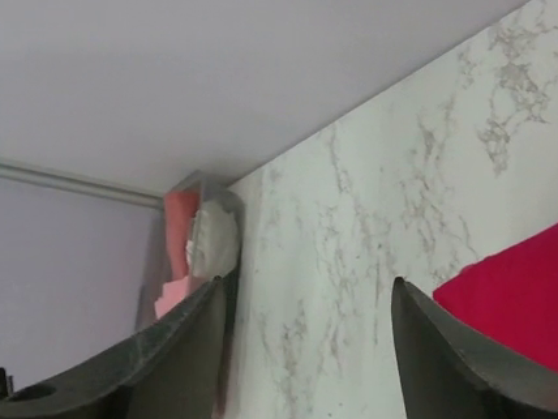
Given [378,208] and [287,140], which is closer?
[378,208]

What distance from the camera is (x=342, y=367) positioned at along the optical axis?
522 millimetres

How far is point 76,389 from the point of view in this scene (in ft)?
0.244

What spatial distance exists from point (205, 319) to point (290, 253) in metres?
0.560

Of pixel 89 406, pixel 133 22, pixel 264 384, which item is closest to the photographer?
pixel 89 406

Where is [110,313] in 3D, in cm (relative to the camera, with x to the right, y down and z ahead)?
(-31.8, 19.8, 98.3)

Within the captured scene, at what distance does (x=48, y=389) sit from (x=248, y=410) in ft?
2.187

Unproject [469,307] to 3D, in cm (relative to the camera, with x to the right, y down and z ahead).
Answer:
(11.0, 5.6, 28.5)

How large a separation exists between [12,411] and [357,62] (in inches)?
19.70

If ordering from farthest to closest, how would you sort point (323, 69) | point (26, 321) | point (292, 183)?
point (26, 321)
point (292, 183)
point (323, 69)

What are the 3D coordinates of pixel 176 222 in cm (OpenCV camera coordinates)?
(-16.9, 2.2, 86.3)

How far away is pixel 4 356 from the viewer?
0.892 m

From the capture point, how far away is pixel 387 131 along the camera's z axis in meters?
0.534

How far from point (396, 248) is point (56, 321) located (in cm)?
70.6

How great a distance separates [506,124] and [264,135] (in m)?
0.381

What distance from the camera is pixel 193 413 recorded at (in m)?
0.109

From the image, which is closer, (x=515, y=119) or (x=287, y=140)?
(x=515, y=119)

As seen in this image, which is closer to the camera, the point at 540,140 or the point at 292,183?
the point at 540,140

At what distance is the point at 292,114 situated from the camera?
2.102 feet

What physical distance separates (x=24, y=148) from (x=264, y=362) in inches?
20.58

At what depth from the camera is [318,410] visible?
0.545 meters

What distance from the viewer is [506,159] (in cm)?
38.4

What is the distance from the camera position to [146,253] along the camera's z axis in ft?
3.397
